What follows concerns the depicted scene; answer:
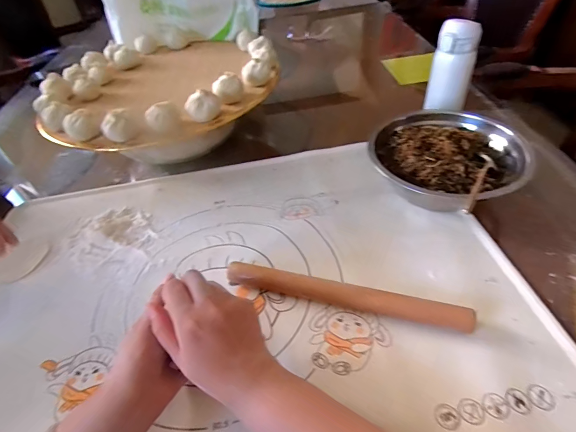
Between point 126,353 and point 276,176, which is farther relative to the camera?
point 276,176

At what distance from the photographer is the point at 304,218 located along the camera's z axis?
49.1 cm

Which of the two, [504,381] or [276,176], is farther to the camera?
[276,176]

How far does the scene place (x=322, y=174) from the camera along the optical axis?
1.819 ft

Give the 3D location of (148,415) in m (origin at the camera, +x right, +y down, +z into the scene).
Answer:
(-0.119, 0.170, 0.286)

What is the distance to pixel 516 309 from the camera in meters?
0.36

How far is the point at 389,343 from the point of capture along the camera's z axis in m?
0.35

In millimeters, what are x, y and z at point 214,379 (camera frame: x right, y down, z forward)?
(-58, 131, 269)

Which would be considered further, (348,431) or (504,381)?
(504,381)

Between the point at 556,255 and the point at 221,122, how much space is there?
0.46m

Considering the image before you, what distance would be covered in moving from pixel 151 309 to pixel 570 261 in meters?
0.47

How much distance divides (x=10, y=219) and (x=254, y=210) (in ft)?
1.32

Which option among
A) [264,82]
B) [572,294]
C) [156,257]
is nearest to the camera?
[572,294]

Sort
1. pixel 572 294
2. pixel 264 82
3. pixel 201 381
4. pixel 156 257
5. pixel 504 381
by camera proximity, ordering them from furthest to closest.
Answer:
pixel 264 82 → pixel 156 257 → pixel 572 294 → pixel 504 381 → pixel 201 381

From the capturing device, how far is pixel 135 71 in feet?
2.01

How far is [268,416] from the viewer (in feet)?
0.90

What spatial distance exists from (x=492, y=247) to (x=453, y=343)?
14.5 centimetres

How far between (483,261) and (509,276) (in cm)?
3.0

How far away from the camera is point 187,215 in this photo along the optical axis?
20.39 inches

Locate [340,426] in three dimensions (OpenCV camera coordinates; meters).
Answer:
(0.043, 0.173, 0.277)

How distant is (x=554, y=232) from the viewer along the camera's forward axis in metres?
0.43

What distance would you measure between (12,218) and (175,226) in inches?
11.29

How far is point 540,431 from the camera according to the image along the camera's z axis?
0.934 ft
